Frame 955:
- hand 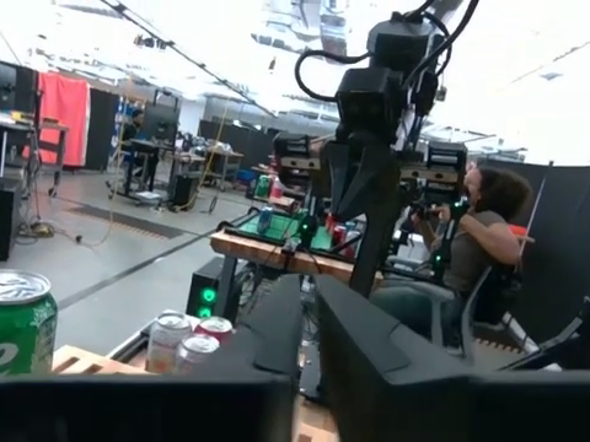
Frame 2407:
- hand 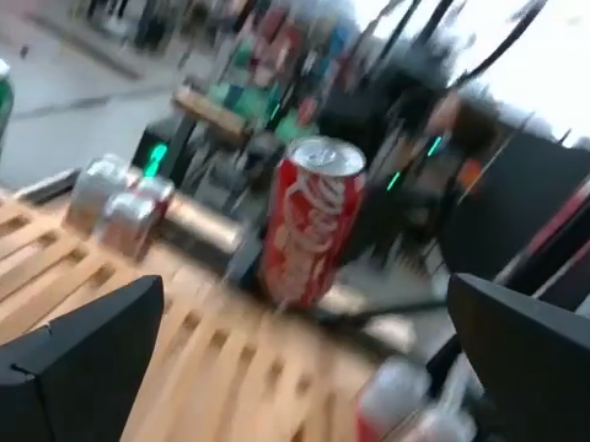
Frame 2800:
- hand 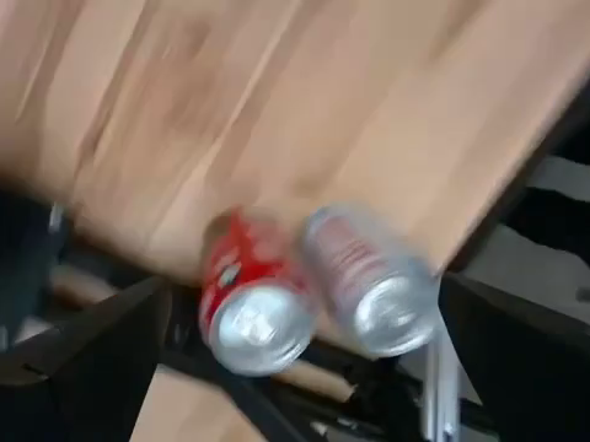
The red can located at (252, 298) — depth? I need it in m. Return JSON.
{"result_m": 0.20}
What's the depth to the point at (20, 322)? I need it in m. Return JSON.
{"result_m": 0.28}
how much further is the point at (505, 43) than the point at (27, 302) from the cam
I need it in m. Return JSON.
{"result_m": 0.04}
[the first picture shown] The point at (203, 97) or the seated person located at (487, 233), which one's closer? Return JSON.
{"result": "seated person located at (487, 233)"}
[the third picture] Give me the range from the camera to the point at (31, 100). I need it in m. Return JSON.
{"result_m": 0.25}
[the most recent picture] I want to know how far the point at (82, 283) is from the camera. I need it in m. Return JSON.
{"result_m": 0.30}
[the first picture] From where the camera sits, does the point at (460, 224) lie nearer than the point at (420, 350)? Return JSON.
{"result": false}
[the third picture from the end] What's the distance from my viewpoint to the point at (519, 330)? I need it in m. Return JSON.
{"result_m": 3.68}
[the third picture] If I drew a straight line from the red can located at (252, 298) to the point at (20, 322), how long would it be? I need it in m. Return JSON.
{"result_m": 0.20}
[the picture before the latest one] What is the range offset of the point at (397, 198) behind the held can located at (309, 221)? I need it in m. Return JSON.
{"result_m": 0.09}
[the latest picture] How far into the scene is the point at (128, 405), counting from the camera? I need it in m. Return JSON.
{"result_m": 0.08}
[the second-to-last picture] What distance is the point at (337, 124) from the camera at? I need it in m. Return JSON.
{"result_m": 0.35}
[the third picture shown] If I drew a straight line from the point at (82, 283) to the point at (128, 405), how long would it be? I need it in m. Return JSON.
{"result_m": 0.26}
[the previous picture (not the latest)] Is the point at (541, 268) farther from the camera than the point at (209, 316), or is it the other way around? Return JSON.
{"result": "point at (541, 268)"}
